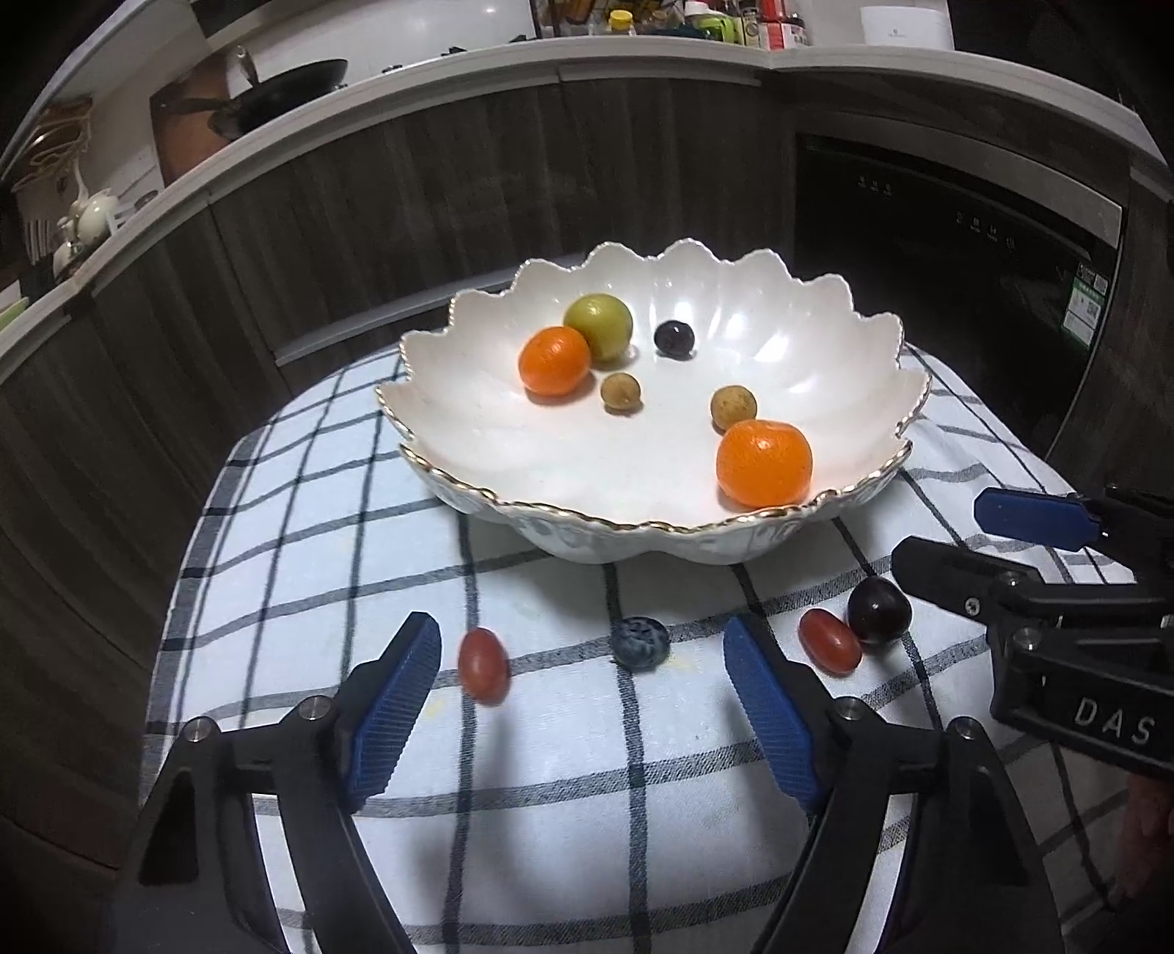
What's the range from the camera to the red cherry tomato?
~6.2 inches.

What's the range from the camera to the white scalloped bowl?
~8.0 inches.

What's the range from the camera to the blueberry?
~6.1 inches.

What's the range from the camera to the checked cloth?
~5.2 inches.

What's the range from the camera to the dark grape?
~5.4 inches.

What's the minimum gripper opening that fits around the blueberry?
~0.9 inches.

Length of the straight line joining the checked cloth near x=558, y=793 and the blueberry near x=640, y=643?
~2.4 inches.

